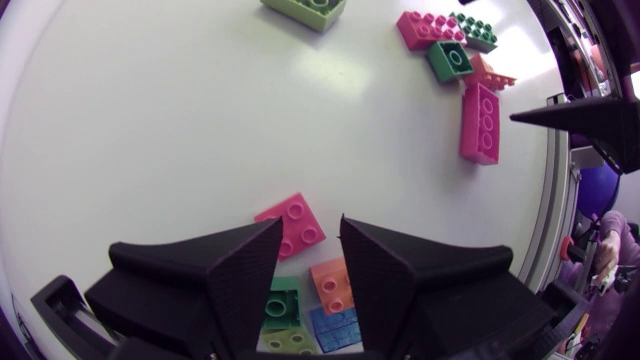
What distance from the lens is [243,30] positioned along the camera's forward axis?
153 mm

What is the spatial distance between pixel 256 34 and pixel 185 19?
0.074 m

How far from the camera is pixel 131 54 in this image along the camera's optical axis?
0.469 feet

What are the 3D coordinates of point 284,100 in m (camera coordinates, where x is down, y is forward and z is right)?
(-0.042, 0.151, -0.017)

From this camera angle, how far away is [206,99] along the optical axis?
5.75 inches

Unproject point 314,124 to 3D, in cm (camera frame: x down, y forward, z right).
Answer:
(-2.6, 15.1, 0.4)

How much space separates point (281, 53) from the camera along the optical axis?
0.154 metres

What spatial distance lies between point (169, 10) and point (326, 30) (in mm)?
153

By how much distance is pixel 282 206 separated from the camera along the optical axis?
13.3 cm

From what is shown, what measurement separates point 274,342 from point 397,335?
4.67 inches

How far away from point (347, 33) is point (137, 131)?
0.604 feet

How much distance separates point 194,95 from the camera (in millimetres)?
146

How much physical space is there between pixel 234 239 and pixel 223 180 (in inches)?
3.37

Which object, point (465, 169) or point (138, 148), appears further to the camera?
point (465, 169)

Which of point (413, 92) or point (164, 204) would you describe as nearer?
point (164, 204)

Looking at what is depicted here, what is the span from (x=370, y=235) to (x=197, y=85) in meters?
0.151

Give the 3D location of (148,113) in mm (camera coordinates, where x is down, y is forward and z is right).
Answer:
(-38, 141, -124)

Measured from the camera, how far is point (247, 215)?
0.466 feet

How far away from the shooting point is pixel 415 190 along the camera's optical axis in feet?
0.504

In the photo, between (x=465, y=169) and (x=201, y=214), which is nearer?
(x=201, y=214)

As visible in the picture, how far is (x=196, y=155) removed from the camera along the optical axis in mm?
142
